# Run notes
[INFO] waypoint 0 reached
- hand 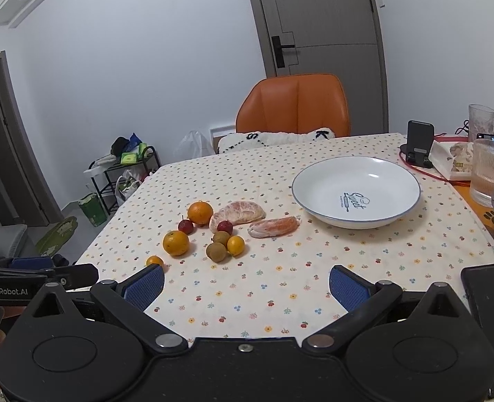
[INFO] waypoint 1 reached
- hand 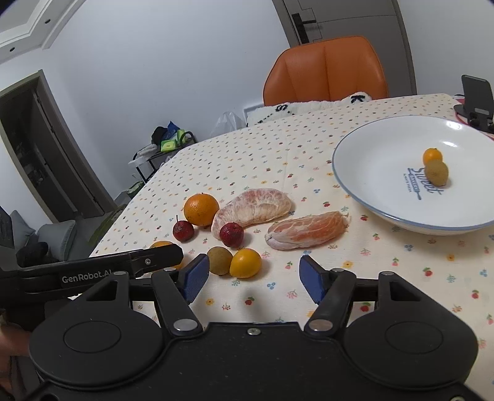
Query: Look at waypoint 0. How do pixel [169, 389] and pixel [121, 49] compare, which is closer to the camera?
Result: Pixel [169, 389]
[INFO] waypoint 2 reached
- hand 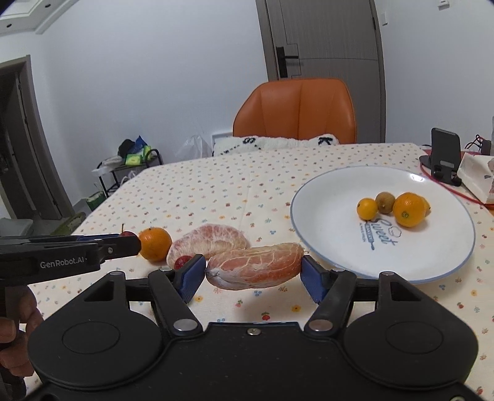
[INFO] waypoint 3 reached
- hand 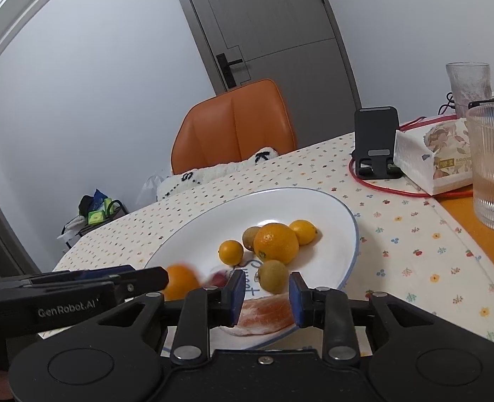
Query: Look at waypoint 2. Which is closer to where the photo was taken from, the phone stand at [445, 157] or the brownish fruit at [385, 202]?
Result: The brownish fruit
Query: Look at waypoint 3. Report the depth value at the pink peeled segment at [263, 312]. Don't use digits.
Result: One hundred sixty millimetres
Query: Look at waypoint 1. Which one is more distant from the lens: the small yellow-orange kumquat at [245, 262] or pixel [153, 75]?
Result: Pixel [153, 75]
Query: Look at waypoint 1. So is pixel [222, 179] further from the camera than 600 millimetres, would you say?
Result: No
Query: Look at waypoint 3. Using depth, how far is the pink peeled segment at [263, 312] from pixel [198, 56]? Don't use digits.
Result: One thousand six hundred ninety-three millimetres
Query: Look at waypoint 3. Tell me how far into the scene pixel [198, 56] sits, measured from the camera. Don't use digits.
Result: One thousand four hundred eighty-nine millimetres
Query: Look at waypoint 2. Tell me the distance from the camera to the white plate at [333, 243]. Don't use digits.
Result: Two hundred twenty-five millimetres
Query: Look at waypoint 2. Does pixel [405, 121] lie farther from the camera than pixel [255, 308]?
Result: Yes
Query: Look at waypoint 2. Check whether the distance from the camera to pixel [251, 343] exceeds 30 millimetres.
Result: Yes
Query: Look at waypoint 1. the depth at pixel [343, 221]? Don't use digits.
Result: One hundred ninety-three millimetres
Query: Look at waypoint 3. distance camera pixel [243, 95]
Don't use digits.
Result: Seven hundred ninety-one millimetres
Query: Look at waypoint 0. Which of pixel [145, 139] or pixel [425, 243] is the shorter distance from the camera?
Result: Pixel [425, 243]
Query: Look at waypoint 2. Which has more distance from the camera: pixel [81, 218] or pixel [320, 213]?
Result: Pixel [81, 218]
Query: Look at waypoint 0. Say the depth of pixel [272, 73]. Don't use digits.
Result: One thousand six hundred fifty-nine millimetres
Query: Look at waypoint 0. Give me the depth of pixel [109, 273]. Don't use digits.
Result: Three hundred sixty-two millimetres
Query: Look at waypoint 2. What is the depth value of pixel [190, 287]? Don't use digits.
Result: One hundred three millimetres
